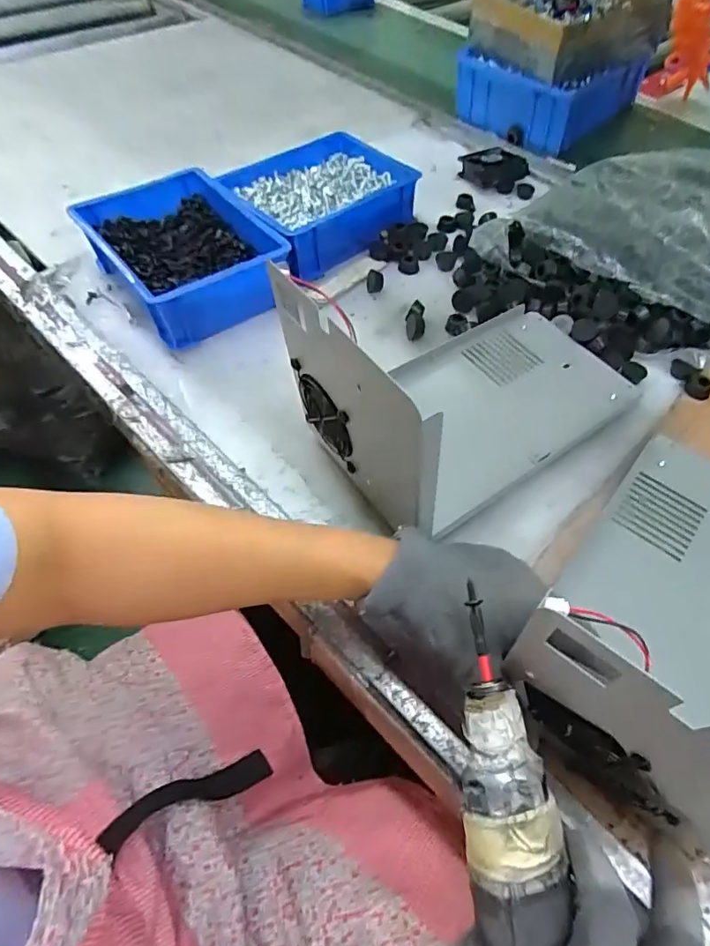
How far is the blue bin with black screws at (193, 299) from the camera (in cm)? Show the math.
Endpoints: (68, 207), (272, 306)
Actual size ≈ 24.0 cm
Size in the image = √((272 - 68)² + (306 - 207)²) = 227 px
Focal length ≈ 530 px
Distance from the camera = focal length · actual size / size in the image = 530 · 24.0 / 227 = 56.0 cm
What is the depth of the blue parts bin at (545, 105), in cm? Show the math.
Endpoints: (455, 85), (636, 97)
Actual size ≈ 29.6 cm
Size in the image = √((636 - 455)² + (97 - 85)²) = 181 px
Distance from the camera = focal length · actual size / size in the image = 530 · 29.6 / 181 = 86.7 cm
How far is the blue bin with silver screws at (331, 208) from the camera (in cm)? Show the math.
Endpoints: (289, 265), (420, 173)
Actual size ≈ 19.1 cm
Size in the image = √((420 - 289)² + (265 - 173)²) = 160 px
Distance from the camera = focal length · actual size / size in the image = 530 · 19.1 / 160 = 63.3 cm
